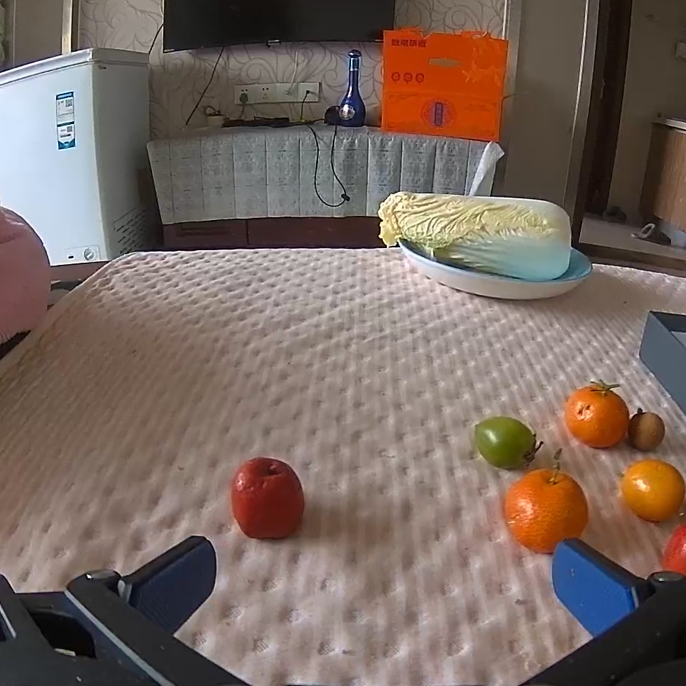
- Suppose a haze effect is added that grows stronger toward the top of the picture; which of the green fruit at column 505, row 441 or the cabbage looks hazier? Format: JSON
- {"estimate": "the cabbage"}
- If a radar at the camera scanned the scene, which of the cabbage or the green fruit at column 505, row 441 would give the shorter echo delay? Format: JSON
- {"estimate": "the green fruit"}
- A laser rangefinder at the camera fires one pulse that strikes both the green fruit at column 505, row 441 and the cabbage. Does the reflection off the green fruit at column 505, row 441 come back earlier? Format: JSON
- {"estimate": "yes"}
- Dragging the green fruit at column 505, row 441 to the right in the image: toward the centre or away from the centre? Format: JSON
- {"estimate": "away from the centre"}
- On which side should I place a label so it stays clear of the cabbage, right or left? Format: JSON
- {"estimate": "left"}
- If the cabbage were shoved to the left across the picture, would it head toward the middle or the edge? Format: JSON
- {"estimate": "the middle"}
